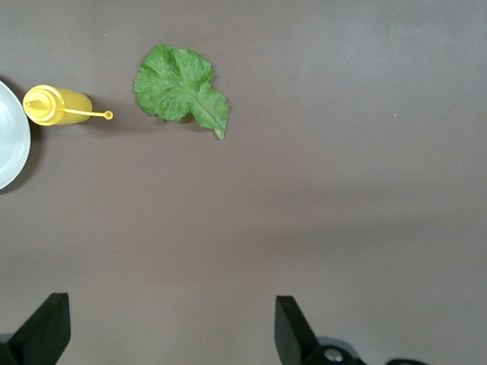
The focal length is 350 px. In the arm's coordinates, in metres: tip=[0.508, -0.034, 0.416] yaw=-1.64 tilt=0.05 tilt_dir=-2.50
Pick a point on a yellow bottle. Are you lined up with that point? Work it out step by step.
Yellow bottle: pixel (49, 105)
Spot straight below the gripper: (181, 173)
Error right in the image ≈ -0.149 m
Error up in the image ≈ 0.104 m
Image right, in the arm's axes = (cos(yaw), sin(yaw)) = (cos(-1.64), sin(-1.64)) = (-0.069, -0.998)
Image up, in the arm's axes = (-sin(yaw), cos(yaw)) = (0.998, -0.069)
Move = error right × image right + error up × image up = -0.149 × (-0.069, -0.998) + 0.104 × (0.998, -0.069) = (0.114, 0.142) m
New position = tip + move = (0.508, -0.034) + (0.114, 0.142) = (0.622, 0.108) m
Distance to move = √(0.114² + 0.142²) = 0.182 m
Lined up (within 0.02 m)? 0.182 ≥ 0.02, so no
